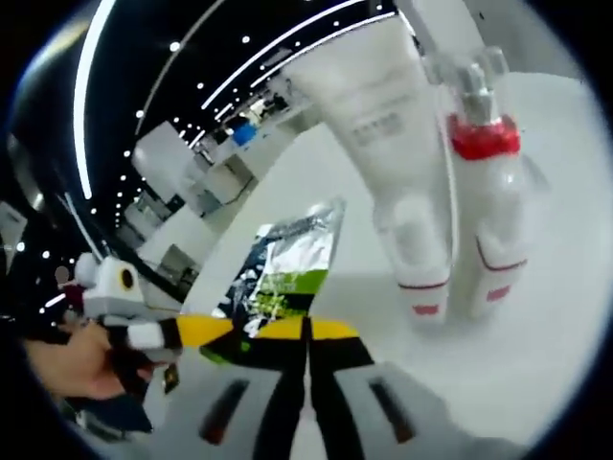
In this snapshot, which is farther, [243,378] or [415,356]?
[415,356]

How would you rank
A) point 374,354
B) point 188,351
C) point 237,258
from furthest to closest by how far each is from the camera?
point 237,258
point 188,351
point 374,354

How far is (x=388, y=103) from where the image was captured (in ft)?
0.22

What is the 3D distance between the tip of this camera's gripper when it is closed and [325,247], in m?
0.04

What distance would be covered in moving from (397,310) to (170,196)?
4931mm

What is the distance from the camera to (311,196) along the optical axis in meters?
0.38

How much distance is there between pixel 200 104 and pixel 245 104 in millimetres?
1349

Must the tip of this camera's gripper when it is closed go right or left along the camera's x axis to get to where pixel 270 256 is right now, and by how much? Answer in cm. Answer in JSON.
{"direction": "left", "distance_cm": 4.6}

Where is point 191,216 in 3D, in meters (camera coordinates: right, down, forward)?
(-1.148, -0.114, 1.738)

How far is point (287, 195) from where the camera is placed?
0.44 meters

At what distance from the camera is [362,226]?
247mm

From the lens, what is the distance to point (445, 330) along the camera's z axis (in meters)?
0.11

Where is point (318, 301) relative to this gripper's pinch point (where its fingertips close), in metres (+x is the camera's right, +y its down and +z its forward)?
(0.000, 0.024, 0.077)

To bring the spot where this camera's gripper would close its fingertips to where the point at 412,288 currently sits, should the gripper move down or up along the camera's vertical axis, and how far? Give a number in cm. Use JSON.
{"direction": "up", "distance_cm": 2.7}

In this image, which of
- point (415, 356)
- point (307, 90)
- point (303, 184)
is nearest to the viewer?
point (307, 90)

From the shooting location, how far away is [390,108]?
0.219 ft

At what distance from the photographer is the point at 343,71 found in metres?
0.06

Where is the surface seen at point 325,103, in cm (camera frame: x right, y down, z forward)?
(0.7, -5.3, 7.4)

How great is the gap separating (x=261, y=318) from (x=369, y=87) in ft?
0.54

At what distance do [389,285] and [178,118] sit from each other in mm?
6021

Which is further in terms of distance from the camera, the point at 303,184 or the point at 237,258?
the point at 303,184

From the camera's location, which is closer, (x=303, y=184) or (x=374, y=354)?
(x=374, y=354)

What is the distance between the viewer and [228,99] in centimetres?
442.5

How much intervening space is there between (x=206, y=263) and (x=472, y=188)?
20.10 inches

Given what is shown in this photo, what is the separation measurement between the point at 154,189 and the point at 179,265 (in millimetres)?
3321

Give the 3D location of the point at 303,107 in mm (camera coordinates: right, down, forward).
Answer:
(-58, -1535, 2245)

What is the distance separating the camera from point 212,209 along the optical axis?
3.92 meters
